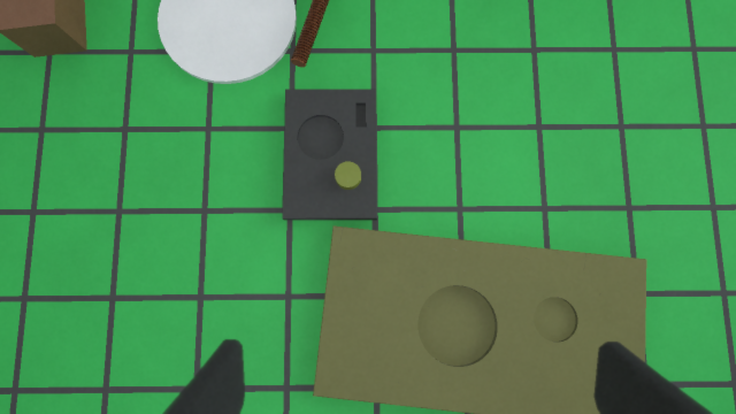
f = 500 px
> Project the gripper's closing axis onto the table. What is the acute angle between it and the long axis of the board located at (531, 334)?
Approx. 6°.
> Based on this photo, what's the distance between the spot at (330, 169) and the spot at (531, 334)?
Approx. 0.149 m.
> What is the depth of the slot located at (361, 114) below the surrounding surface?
Approx. 0.004 m.
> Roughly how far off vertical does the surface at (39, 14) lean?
Approx. 90°.
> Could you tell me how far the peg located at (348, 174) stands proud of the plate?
Approx. 0.008 m.
